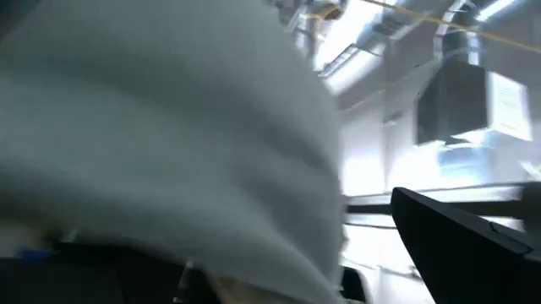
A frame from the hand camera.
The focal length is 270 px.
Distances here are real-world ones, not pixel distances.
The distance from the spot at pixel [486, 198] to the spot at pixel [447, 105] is 97 centimetres.
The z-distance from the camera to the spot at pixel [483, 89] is 170 centimetres.
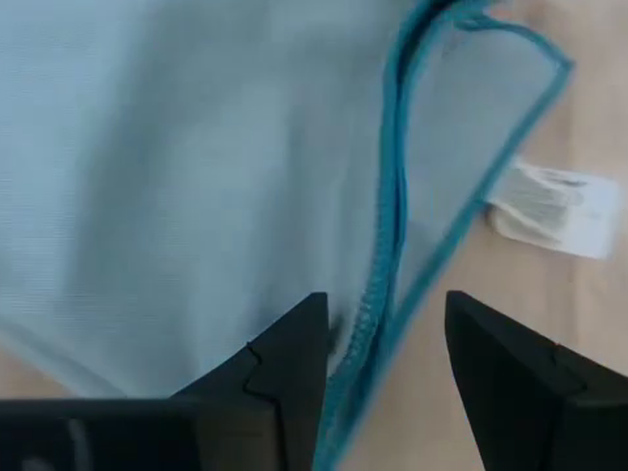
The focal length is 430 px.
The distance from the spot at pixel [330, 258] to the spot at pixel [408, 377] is 5 centimetres.
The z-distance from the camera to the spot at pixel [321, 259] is 14 centimetres.
